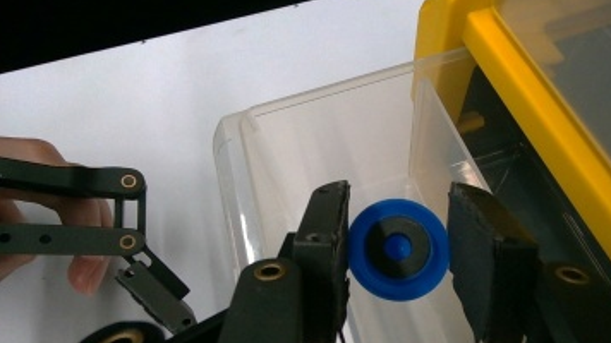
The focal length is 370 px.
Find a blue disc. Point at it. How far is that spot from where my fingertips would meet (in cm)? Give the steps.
Where the fingertips would meet: at (391, 205), depth: about 11.2 cm
Blue disc: at (414, 242), depth: about 8.6 cm
Forward = object depth - fingertip depth = 8.6 - 11.2 = -2.6 cm
Right of the fingertips: about 0.3 cm
Down from the fingertips: about 0.7 cm
Distance = sqrt(forward^2 + right^2 + down^2) = sqrt((-2.6)^2 + 0.3^2 + 0.7^2) = 2.7 cm
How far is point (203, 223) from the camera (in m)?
0.223
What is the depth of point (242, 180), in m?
0.117
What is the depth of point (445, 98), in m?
0.161
